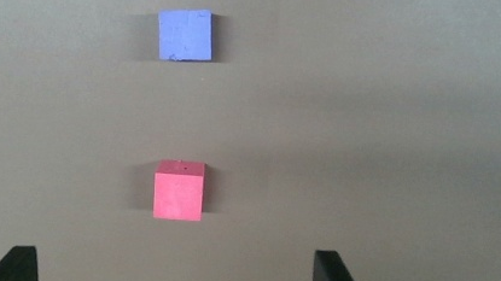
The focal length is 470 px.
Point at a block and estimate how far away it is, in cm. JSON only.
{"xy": [179, 180], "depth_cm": 57.9}
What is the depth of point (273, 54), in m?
0.614
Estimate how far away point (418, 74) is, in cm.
61.2
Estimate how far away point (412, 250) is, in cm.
64.4
